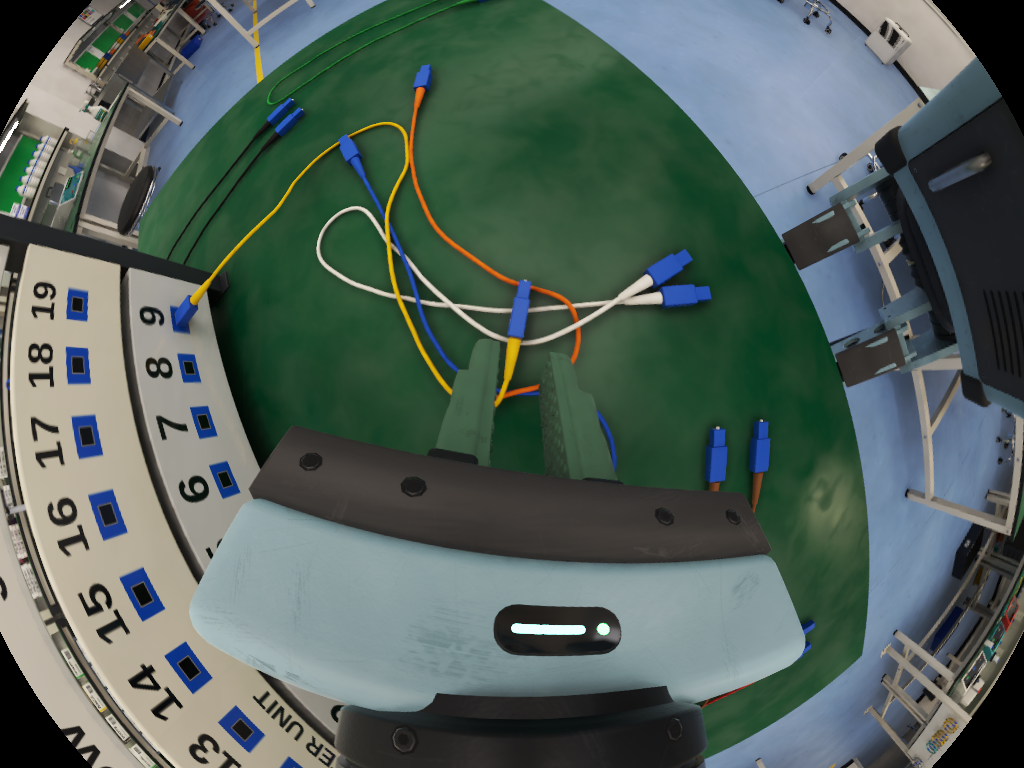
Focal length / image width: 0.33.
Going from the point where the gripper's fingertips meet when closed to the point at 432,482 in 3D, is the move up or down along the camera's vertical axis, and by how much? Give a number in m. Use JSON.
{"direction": "down", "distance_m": 0.026}

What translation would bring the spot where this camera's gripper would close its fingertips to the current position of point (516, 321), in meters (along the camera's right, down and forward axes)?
(-0.001, -0.028, 0.047)

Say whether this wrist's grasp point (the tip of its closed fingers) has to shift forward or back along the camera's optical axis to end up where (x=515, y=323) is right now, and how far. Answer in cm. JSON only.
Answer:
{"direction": "forward", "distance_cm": 4.7}

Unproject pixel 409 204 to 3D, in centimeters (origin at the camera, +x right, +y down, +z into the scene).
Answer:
(-7.6, -13.3, 22.3)

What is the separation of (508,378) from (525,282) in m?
0.06

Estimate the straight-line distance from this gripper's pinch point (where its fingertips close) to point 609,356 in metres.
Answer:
0.08

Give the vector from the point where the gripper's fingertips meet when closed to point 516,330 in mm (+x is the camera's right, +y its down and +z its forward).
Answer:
(-1, -23, 47)

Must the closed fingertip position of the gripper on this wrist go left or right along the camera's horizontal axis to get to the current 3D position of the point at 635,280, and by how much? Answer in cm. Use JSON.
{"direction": "right", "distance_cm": 7.7}

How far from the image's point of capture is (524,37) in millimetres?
211

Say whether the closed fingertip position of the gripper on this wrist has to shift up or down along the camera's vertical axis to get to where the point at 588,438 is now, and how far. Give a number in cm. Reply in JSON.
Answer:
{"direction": "down", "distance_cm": 2.5}

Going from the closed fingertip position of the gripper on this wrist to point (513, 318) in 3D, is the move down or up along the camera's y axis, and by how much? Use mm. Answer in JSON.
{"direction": "up", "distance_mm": 30}

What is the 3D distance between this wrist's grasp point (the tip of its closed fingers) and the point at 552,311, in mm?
75

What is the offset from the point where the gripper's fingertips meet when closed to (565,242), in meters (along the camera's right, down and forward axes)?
(0.032, -0.085, 0.059)

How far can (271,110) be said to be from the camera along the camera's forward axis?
9.51 inches

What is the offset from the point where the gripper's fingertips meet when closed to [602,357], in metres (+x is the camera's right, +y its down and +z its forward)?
(0.053, -0.008, 0.058)

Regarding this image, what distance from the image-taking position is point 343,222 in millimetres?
228

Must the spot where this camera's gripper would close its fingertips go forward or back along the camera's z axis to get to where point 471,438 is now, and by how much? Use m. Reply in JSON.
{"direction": "back", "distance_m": 0.062}

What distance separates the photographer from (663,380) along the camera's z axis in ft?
0.68
